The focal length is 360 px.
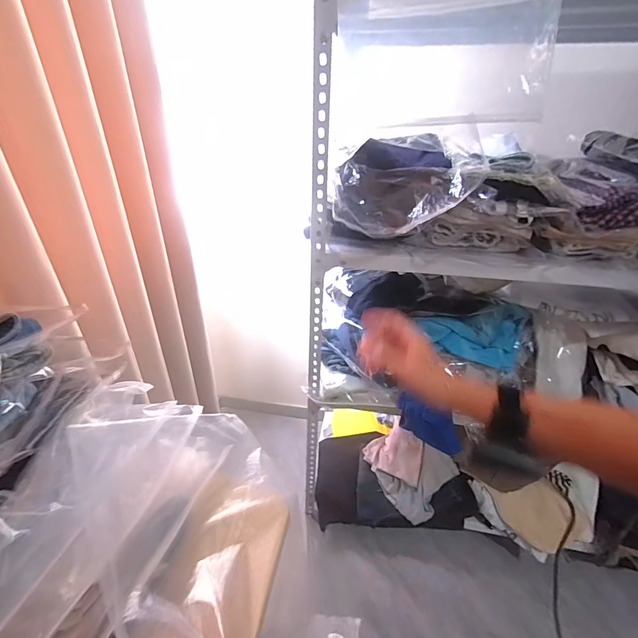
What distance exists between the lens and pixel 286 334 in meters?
1.633

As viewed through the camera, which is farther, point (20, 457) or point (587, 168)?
point (587, 168)

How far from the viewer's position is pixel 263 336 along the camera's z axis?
1.656 metres

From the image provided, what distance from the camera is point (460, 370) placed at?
2.625 ft

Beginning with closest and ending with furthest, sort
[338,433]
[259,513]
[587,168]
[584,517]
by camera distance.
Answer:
[259,513] < [587,168] < [584,517] < [338,433]

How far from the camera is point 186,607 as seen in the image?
1.214 ft

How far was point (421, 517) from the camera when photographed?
110.9 centimetres

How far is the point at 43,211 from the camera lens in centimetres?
58.8

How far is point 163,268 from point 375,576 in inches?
43.00

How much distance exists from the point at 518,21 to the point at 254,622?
0.788 metres

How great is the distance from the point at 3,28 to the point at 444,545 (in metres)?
1.595

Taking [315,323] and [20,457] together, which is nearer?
[20,457]

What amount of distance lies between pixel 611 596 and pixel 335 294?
1199 mm

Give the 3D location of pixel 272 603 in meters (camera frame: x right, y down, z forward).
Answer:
(-0.139, 0.846, 1.055)

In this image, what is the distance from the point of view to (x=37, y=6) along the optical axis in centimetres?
53.3

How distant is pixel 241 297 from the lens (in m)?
1.579

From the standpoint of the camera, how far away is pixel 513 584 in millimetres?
1089

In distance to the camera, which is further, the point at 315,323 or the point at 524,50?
the point at 315,323

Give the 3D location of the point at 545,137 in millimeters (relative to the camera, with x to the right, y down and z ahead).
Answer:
(697, -561, 1095)

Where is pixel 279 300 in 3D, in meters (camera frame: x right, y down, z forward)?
(-0.176, -0.084, 1.572)

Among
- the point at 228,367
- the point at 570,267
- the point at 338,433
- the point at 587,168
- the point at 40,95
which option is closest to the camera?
the point at 40,95

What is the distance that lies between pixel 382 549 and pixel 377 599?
5.62 inches

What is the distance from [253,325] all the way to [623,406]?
4.278 feet
